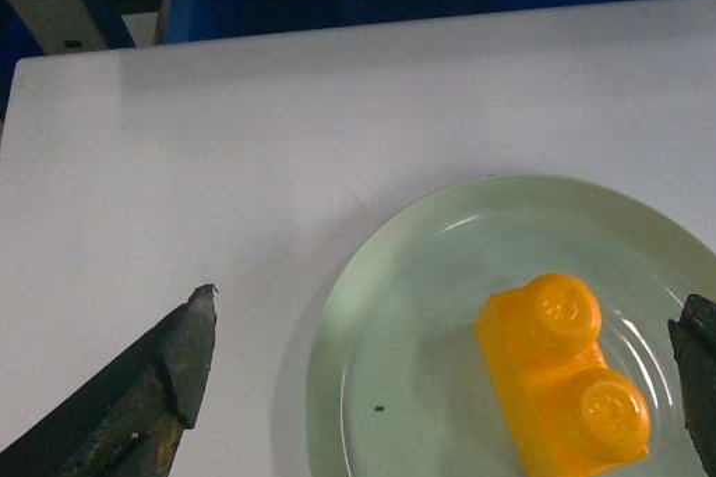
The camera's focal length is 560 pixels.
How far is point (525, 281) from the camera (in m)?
0.23
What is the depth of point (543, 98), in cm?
29.0
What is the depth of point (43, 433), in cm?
6.7
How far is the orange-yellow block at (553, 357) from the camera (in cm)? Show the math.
Real size ≈ 5.8 cm
Edges: (524, 285), (600, 471)
Size in pixels = √((600 - 524)² + (471 - 285)²) = 201 px
Depth = focal length × real size / size in pixels = 560 × 5.8 / 201 = 16.2 cm
